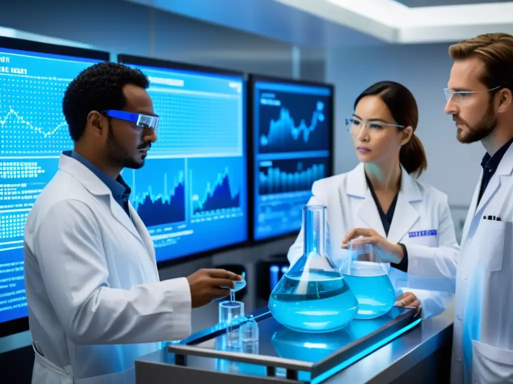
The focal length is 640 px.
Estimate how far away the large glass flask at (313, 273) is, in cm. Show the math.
Edge pixels: (313, 205), (313, 332)
Physical size: about 26.4 cm
Size in the image = 332 - 205 = 127 px
Distance from the camera = focal length * physical size / size in the image = 640 * 26.4 / 127 = 133.0 cm
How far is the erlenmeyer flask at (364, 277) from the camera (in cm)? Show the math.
Edge pixels: (349, 243), (374, 318)
Physical size: about 18.5 cm
Size in the image = sqrt((374 - 349)^2 + (318 - 243)^2) = 79 px
Distance from the camera = focal length * physical size / size in the image = 640 * 18.5 / 79 = 149.9 cm
